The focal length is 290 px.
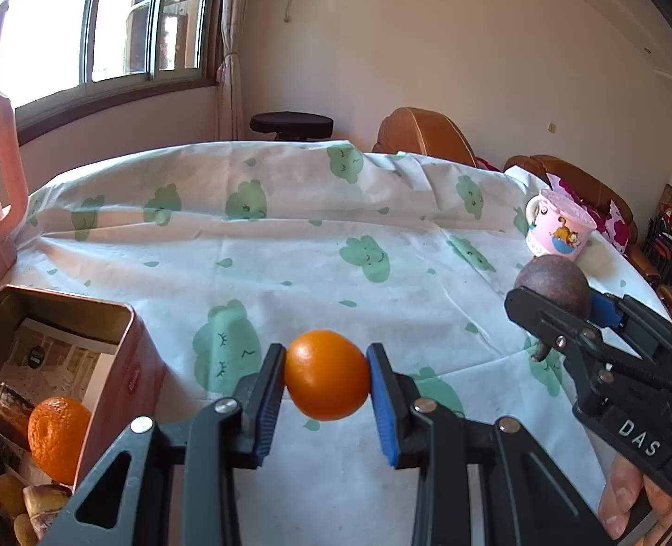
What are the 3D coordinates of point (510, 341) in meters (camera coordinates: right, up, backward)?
(0.140, -0.054, -0.193)

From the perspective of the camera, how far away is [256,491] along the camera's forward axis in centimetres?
9.9

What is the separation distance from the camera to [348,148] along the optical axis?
0.324 metres

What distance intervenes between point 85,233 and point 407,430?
0.322 meters

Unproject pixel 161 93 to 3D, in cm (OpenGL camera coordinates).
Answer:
(-97.7, 102.9, -115.3)

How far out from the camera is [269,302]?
18.8 cm

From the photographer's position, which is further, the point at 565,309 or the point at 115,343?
the point at 115,343

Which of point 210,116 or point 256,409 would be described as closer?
point 256,409

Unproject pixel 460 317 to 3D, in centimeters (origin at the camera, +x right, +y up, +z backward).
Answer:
(9.9, -3.5, -20.8)

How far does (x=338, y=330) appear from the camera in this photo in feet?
0.601

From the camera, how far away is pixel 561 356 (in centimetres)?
18.4

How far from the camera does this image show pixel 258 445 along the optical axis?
6.5 centimetres

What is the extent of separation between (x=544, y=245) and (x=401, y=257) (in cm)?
23.1

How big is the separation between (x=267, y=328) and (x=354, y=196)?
0.186 metres

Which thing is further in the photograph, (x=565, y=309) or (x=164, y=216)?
(x=164, y=216)

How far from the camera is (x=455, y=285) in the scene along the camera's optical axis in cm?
23.8

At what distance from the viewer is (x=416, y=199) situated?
31.8 cm

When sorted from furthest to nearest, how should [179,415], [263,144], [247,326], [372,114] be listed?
[372,114]
[263,144]
[247,326]
[179,415]

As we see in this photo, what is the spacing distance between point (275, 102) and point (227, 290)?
7.769 ft

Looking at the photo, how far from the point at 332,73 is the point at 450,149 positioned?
139.9cm

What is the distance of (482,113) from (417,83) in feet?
2.018

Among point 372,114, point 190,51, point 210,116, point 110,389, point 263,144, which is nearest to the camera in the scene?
point 110,389

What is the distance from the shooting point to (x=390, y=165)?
329 mm
